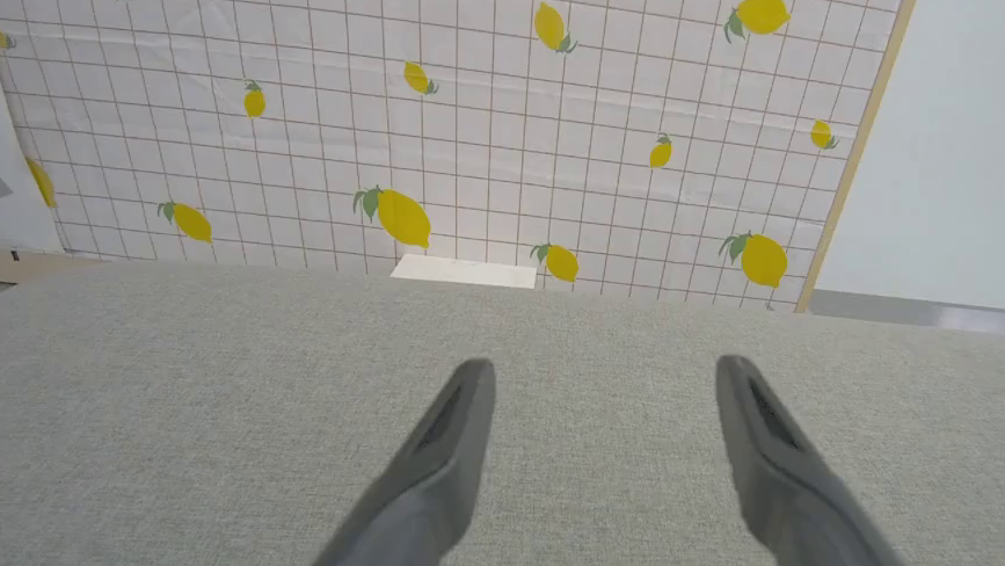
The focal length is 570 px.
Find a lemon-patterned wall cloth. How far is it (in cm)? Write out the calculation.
Pixel: (556, 104)
Edges: (0, 70), (854, 136)
Apparent size = √((854 - 0)² + (136 - 70)²) = 857 px
Actual size ≈ 124.7 cm
Distance = focal length · actual size / apparent size = 570 · 124.7 / 857 = 82.9 cm
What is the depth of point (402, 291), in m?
0.399
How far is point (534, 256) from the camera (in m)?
0.936
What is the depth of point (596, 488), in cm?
24.9
